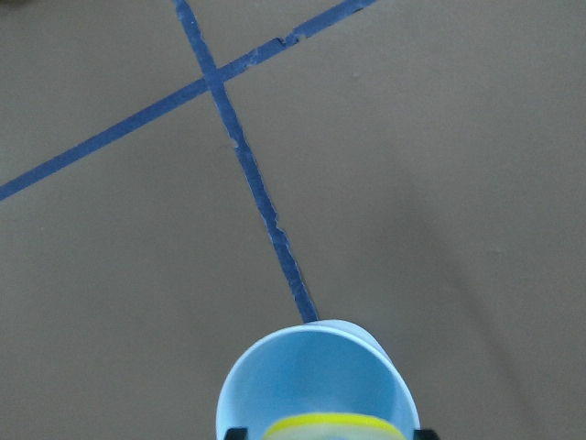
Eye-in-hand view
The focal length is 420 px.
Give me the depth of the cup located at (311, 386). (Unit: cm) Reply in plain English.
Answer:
From the viewpoint of this photo, the cup located at (311, 386) is 24 centimeters away.
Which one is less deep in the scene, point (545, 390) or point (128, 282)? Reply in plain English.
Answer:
When point (545, 390) and point (128, 282) are compared by distance to the camera, the closer is point (545, 390).
